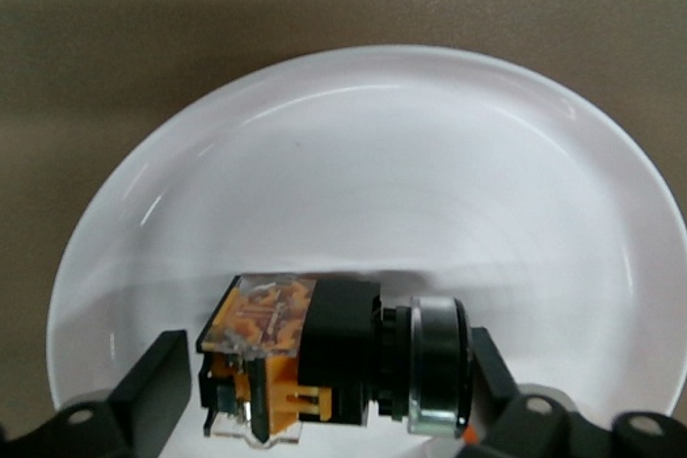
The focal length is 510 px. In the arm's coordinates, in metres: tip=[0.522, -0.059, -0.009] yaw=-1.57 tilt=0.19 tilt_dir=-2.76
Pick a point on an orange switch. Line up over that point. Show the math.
Orange switch: pixel (329, 358)
Spot straight below the gripper: (324, 341)
Offset right in the image ≈ 0.001 m
Offset up in the image ≈ 0.024 m (measured parallel to the ground, though from here the point appears below the landing spot)
Image right, in the arm's axes = (cos(yaw), sin(yaw)) = (cos(-1.57), sin(-1.57)) = (0.001, -1.000)
Image up, in the arm's axes = (-sin(yaw), cos(yaw)) = (1.000, 0.001)
Move = offset right · image right + offset up · image up = 0.001 · (0.001, -1.000) + 0.024 · (1.000, 0.001) = (0.024, -0.001) m
Target = tip + move = (0.522, -0.059) + (0.024, -0.001) = (0.546, -0.060) m
Length of the move = √(0.024² + (-0.001)²) = 0.024 m
Lined up to begin with (within 0.02 m)? 0.024 ≥ 0.02, so no
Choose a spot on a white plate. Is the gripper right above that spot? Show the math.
White plate: pixel (369, 168)
Spot straight below the gripper: (324, 341)
Offset right in the image ≈ 0.014 m
Offset up in the image ≈ 0.060 m
Image right, in the arm's axes = (cos(yaw), sin(yaw)) = (cos(-1.57), sin(-1.57)) = (0.001, -1.000)
Image up, in the arm's axes = (-sin(yaw), cos(yaw)) = (1.000, 0.001)
Move = offset right · image right + offset up · image up = 0.014 · (0.001, -1.000) + 0.060 · (1.000, 0.001) = (0.060, -0.014) m
Target = tip + move = (0.522, -0.059) + (0.060, -0.014) = (0.582, -0.073) m
Length of the move = √(0.060² + (-0.014)²) = 0.062 m
Lined up (within 0.02 m)? 0.062 ≥ 0.02, so no
